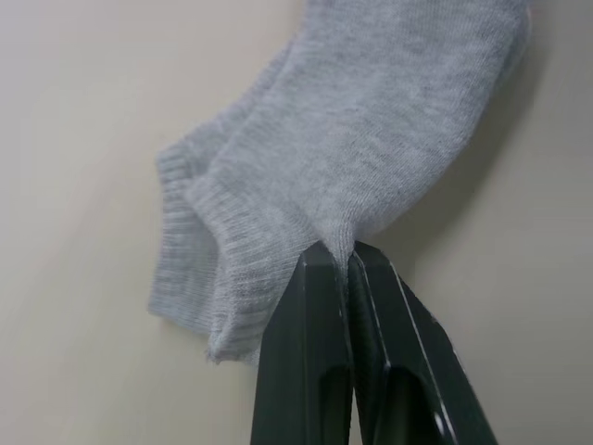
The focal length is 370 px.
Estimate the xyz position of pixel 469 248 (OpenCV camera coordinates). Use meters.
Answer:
(0.047, 0.008, 0.099)

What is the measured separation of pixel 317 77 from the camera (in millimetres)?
114

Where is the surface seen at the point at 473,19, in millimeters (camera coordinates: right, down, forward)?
(51, -58, 103)

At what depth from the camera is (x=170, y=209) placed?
114 millimetres

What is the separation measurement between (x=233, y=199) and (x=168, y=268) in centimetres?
3.3

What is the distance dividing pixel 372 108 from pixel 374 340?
2.72 inches

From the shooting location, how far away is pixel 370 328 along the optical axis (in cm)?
6.4

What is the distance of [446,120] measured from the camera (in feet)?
0.331

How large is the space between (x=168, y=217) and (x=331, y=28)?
0.080m

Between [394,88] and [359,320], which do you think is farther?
[394,88]

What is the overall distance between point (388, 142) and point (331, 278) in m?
0.047

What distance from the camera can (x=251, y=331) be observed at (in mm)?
94

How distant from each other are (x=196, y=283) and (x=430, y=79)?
9.3 centimetres

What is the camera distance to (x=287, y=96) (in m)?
0.114

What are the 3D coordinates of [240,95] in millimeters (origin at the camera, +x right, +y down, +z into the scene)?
(-20, -45, 130)

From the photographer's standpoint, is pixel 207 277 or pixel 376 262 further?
pixel 207 277

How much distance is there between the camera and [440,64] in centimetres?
10.6

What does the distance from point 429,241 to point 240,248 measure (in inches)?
2.07

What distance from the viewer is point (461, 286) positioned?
97 millimetres

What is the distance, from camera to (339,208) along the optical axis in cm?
9.3

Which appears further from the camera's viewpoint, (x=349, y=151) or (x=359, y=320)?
(x=349, y=151)
